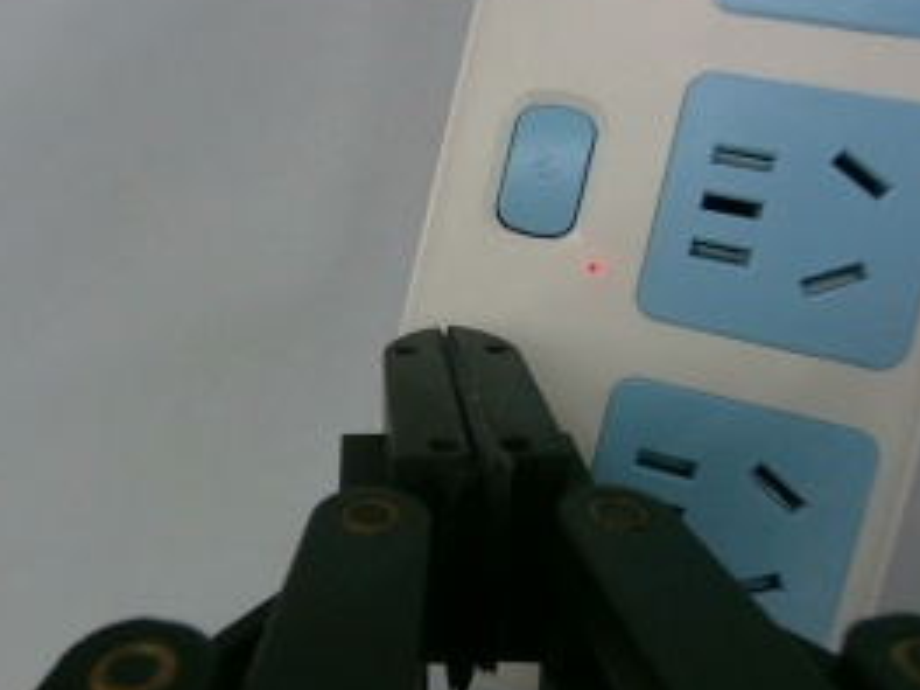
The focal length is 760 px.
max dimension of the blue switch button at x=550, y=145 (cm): 2
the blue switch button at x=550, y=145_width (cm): 1
